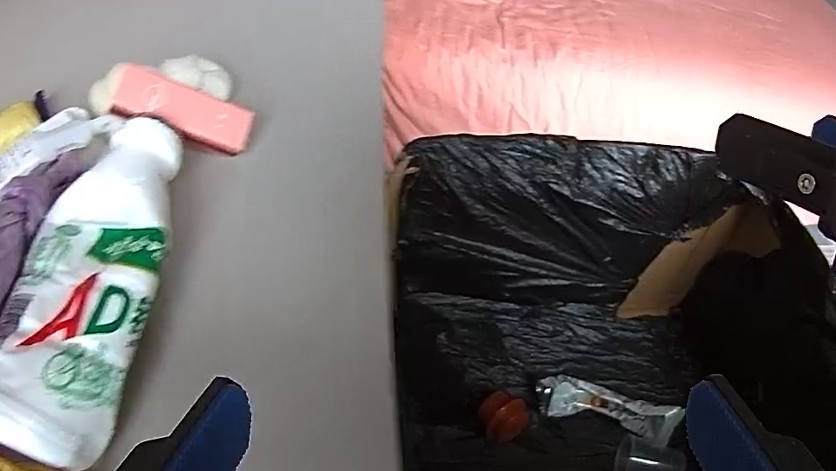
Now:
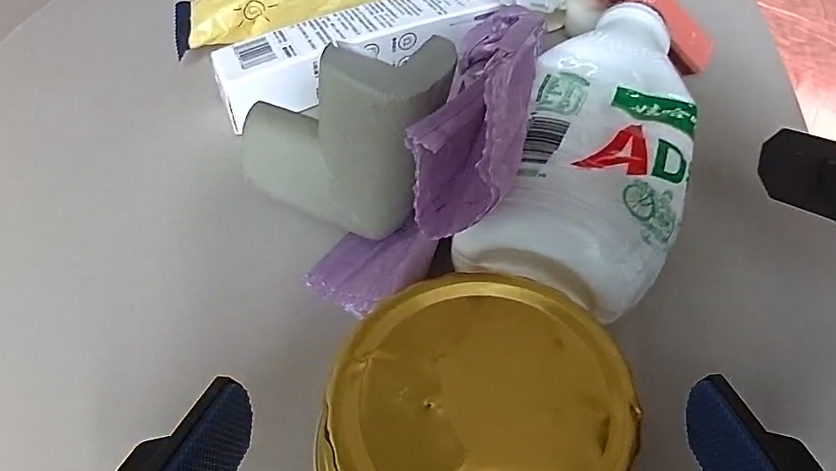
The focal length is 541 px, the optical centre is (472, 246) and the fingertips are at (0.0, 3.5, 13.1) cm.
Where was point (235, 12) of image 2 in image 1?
out of view
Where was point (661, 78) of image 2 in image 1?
[138, 206]
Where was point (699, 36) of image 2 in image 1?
[231, 115]
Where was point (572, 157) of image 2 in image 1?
[21, 337]
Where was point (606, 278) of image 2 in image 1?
[37, 446]
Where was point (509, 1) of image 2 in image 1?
[42, 153]
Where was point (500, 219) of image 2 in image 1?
out of view
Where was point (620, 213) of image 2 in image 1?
[38, 390]
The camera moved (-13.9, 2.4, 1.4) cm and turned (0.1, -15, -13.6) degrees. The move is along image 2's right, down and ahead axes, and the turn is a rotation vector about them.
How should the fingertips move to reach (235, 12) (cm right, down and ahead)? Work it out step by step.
Match in image 1: out of view, so can't triangulate
Depth by eye: about 21.3 cm
Right of the camera: about -10.8 cm
Down from the camera: about -10.7 cm
From the fingertips = (right, down, depth) - fingertips = (-10.8, -10.7, 21.3) - (0.0, 3.5, 13.1) = (-10.8, -14.2, 8.2) cm
Between the fingers? no
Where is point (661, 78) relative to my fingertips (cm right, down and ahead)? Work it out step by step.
Match in image 1: (138, 206)
Lens distortion: too large to triangulate
Depth by eye: about 18.2 cm
Right of the camera: about 6.9 cm
Down from the camera: about -6.1 cm
From the fingertips = (right, down, depth) - fingertips = (6.9, -6.1, 18.2) - (0.0, 3.5, 13.1) = (6.9, -9.6, 5.1) cm
Between the fingers? no
